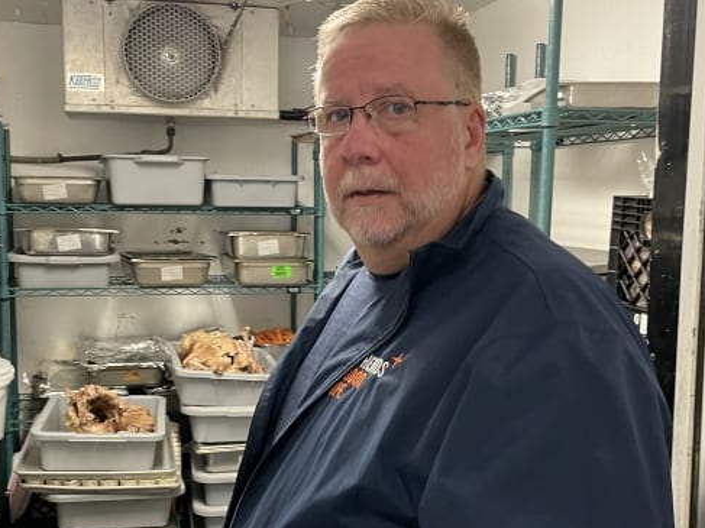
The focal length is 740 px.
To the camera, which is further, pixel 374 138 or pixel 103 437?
pixel 103 437

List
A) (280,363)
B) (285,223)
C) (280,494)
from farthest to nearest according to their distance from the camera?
(285,223), (280,363), (280,494)

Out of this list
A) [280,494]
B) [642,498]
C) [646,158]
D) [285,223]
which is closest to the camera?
[642,498]

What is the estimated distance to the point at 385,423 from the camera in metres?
0.78

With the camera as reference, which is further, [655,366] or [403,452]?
[655,366]

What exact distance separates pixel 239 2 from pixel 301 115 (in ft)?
2.09

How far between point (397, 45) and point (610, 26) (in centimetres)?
163

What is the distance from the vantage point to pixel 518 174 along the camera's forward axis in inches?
120

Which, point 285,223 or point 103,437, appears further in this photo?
point 285,223

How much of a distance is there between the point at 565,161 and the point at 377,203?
72.1 inches

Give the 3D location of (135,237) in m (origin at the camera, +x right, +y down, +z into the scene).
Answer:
(-1.01, -0.12, 3.39)

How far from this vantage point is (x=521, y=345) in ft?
2.41

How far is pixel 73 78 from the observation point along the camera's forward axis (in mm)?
2711

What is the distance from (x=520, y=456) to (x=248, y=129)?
9.91 ft

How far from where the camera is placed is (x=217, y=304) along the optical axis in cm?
352

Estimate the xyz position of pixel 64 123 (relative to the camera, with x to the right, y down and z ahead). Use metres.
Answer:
(-1.29, -0.63, 3.28)

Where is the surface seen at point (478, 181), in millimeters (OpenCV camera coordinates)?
(165, -109, 1006)

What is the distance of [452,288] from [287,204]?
2.32 meters

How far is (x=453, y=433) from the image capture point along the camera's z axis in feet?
2.32

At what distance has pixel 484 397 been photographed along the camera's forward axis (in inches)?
28.0

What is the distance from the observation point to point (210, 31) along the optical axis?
9.15ft

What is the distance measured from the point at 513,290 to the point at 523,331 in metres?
0.06

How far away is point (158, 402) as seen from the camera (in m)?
2.70
